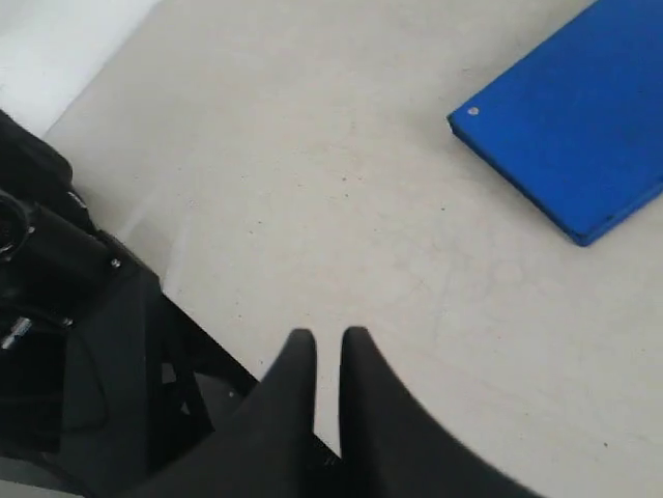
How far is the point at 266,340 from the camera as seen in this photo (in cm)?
42.3

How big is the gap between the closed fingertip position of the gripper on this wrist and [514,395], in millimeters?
228

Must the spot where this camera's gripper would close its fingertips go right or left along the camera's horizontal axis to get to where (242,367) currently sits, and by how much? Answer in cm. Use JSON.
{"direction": "left", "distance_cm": 7.1}

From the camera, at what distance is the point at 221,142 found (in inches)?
24.45

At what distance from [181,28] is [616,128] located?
74.0 centimetres

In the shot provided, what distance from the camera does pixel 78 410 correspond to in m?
0.433

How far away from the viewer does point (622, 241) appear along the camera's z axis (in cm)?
32.4

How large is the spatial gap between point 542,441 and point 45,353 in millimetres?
440

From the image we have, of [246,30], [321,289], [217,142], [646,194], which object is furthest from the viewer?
[246,30]

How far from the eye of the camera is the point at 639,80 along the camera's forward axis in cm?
36.2

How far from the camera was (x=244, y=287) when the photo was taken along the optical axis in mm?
468

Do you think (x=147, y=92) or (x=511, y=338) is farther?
(x=147, y=92)

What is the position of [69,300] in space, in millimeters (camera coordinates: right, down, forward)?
(-250, 69, 495)

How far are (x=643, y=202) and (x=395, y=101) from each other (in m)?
0.249

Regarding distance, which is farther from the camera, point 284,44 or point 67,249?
point 284,44

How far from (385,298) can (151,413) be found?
0.200 m

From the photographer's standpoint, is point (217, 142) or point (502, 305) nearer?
point (502, 305)

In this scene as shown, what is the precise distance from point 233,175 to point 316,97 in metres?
0.129

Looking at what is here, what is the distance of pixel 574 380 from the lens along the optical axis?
0.973ft

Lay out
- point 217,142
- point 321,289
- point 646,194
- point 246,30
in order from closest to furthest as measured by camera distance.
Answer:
point 646,194
point 321,289
point 217,142
point 246,30

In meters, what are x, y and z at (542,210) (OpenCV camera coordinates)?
(0.145, -0.012, 0.352)

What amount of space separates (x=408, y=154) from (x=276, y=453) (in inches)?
16.07

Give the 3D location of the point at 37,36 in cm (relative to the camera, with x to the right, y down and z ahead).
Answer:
(-48.7, -31.8, 85.8)

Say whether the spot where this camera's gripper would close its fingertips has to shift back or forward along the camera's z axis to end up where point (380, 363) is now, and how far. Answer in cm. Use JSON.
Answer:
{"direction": "back", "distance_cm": 2.2}

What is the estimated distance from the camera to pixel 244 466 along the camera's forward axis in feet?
0.214

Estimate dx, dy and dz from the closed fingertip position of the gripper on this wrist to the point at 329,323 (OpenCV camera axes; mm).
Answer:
(0, 43, 281)

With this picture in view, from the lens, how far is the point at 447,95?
0.472 metres
